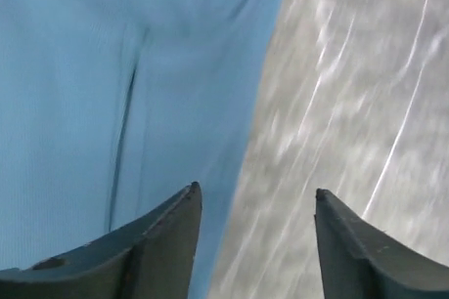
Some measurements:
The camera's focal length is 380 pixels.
From the fingertips, the distance to the blue cloth at 115,35 comes to 0.17 metres.
